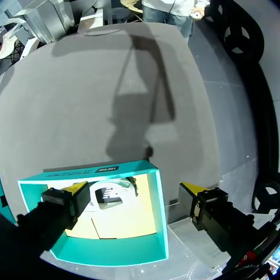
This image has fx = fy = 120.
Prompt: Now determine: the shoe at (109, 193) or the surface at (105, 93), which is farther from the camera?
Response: surface at (105, 93)

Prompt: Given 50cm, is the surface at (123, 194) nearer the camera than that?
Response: Yes.

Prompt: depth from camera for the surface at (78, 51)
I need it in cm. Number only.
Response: 35.9

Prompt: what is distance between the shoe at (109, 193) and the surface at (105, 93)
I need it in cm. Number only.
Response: 30.1

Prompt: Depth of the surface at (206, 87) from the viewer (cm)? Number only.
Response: 126.0

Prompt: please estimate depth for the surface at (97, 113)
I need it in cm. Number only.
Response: 36.2

